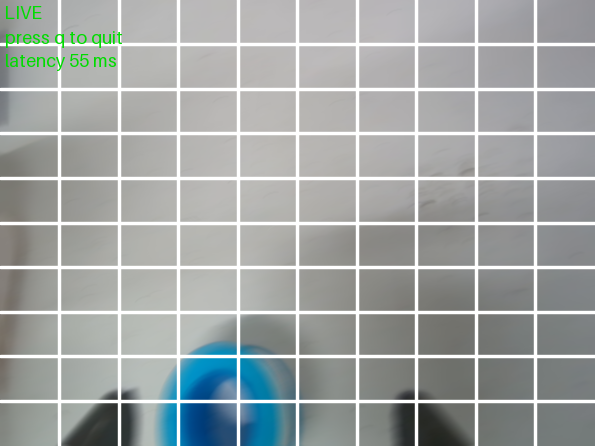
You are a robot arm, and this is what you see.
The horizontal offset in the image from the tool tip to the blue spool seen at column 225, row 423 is 1.4 cm to the left.
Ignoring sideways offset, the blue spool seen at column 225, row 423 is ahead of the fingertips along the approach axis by 5.2 cm.
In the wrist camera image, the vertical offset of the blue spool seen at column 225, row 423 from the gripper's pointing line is 7.9 cm down.
